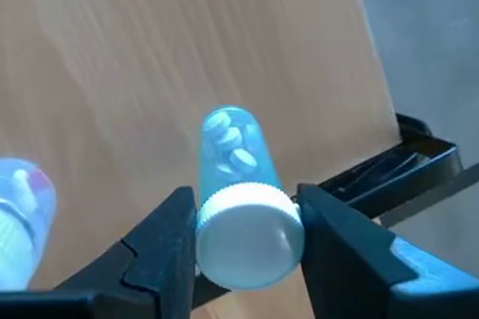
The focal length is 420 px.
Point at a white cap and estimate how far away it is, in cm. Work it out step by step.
Position in the image: (250, 229)
Edge pixels: (250, 182), (250, 288)
Span in pixels = 288 − 182 = 106 px
Real span ≈ 2.4 cm
Distance = focal length × real span / span in pixels = 420 × 2.4 / 106 = 9.5 cm
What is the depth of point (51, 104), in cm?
15.2
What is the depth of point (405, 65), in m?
1.31
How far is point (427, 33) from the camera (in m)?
1.30
